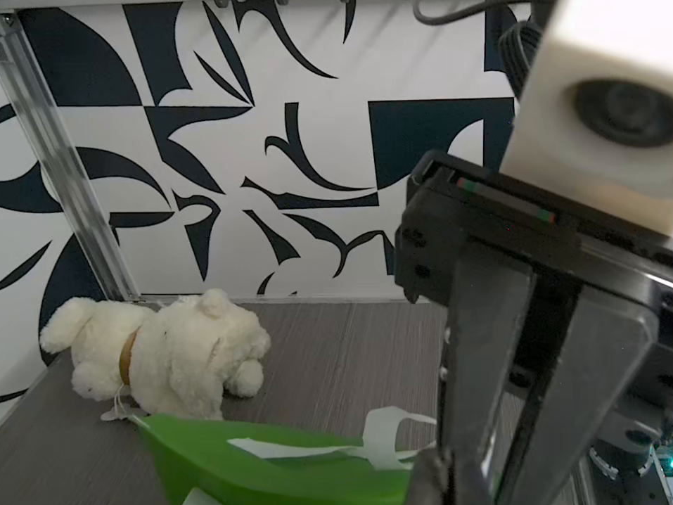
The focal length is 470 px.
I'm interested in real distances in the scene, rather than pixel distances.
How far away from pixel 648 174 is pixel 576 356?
48mm

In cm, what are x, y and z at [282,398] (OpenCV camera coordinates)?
(-6.0, 17.5, 66.3)

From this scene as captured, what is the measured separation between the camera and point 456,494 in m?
0.080

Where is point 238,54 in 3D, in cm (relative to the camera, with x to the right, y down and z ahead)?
(-12.8, -25.8, 67.5)

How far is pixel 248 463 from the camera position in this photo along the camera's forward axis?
1.087 ft

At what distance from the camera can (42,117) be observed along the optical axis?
780 mm

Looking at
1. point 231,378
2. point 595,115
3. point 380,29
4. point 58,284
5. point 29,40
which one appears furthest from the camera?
point 58,284

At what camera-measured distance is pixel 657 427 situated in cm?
13.2

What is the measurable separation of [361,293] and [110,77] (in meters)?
0.492

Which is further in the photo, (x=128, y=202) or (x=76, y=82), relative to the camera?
(x=128, y=202)

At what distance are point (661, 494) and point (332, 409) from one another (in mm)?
384

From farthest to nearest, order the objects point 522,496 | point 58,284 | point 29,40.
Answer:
1. point 58,284
2. point 29,40
3. point 522,496

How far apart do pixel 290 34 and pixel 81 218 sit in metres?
0.463

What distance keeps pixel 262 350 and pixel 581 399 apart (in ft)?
1.966

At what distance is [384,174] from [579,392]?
636mm

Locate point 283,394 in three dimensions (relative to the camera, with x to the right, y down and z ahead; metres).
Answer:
(-0.059, 0.172, 0.668)

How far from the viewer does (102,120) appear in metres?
0.786

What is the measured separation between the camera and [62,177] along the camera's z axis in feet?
2.728

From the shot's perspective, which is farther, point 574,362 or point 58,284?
point 58,284

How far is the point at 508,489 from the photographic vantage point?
104 millimetres

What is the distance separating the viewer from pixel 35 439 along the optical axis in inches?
27.54

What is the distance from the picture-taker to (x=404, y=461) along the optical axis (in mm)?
292

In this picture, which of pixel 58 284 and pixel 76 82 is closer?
pixel 76 82
